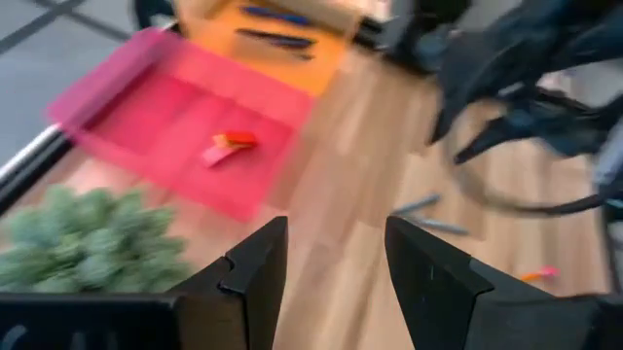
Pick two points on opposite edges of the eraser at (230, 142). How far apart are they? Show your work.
Real size ≈ 7.0 cm
Edges: (202, 156), (250, 134)
Apparent size = √((250 - 202)² + (156 - 134)²) = 53 px
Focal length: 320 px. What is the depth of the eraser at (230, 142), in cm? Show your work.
Depth = focal length · real size / apparent size = 320 · 7.0 / 53 = 42.3 cm
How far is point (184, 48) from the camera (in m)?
0.434
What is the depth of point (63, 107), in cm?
35.6
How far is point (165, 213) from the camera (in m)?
0.278
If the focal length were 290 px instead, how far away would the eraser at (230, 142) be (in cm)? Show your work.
Depth = focal length · real size / apparent size = 290 · 7.0 / 53 = 38.3 cm
